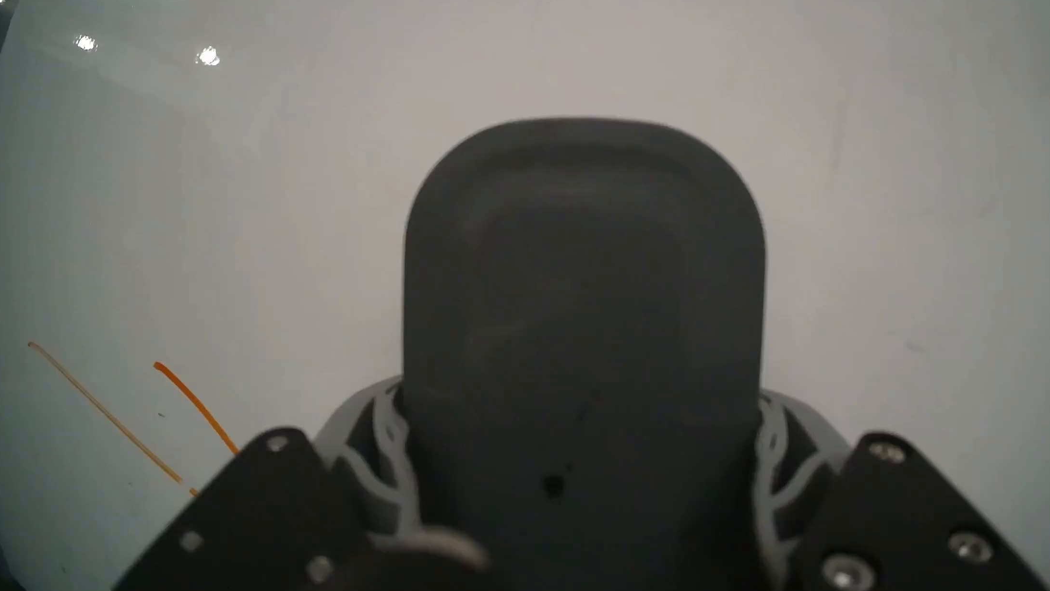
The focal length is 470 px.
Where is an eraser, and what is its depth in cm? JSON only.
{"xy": [583, 300], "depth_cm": 9.4}
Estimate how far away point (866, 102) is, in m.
0.194
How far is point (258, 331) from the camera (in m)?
0.215
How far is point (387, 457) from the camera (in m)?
0.082
